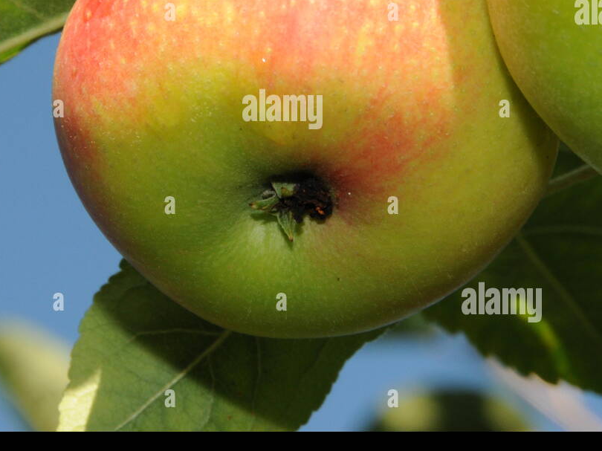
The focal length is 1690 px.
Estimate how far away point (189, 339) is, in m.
0.30
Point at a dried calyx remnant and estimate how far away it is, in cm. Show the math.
Position in the image: (295, 201)
Edge pixels: (250, 205), (331, 198)
Apparent size = √((331 - 250)² + (205 - 198)²) = 81 px
Real size ≈ 1.2 cm
Depth = focal length · real size / apparent size = 1690 · 1.2 / 81 = 25.0 cm
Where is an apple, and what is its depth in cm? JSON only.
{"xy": [297, 108], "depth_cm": 23.6}
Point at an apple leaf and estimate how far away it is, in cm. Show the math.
Position in the image: (189, 367)
Edge pixels: (73, 359), (334, 379)
Apparent size = √((334 - 73)² + (379 - 359)²) = 262 px
Real size ≈ 4.7 cm
Depth = focal length · real size / apparent size = 1690 · 4.7 / 262 = 30.3 cm
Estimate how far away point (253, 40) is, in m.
0.23
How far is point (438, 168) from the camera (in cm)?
24.0
